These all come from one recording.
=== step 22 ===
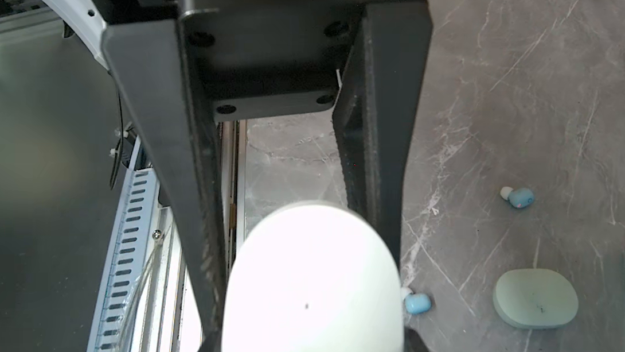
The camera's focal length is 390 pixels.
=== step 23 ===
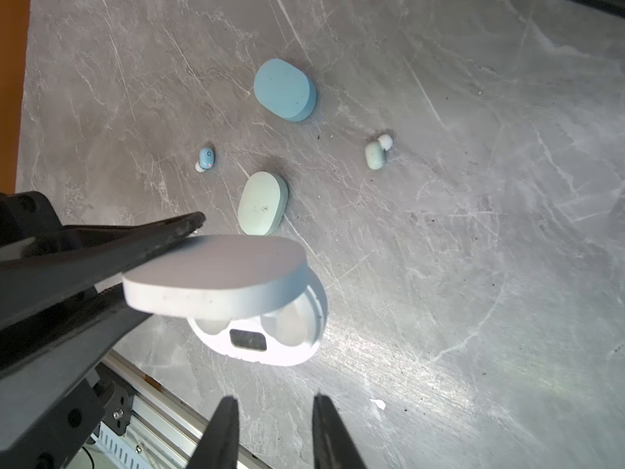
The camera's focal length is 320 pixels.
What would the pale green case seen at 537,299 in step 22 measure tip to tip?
6.3 centimetres
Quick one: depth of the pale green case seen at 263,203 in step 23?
30.1 centimetres
